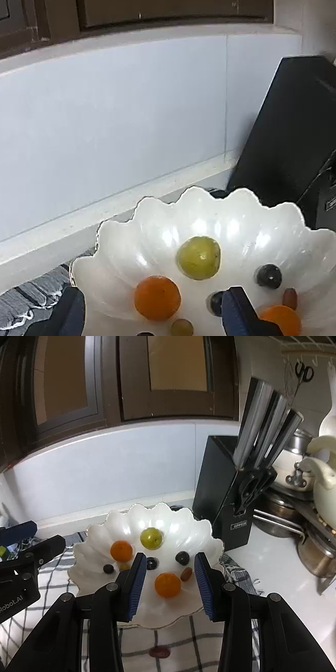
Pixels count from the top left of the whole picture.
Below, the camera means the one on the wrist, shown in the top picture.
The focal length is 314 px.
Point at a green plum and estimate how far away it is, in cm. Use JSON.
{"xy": [198, 257], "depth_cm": 33.1}
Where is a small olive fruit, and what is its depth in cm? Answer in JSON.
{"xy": [183, 330], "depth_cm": 28.6}
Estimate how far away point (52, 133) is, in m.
0.32
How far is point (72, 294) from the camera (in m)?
0.11
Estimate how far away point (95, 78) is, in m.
0.31
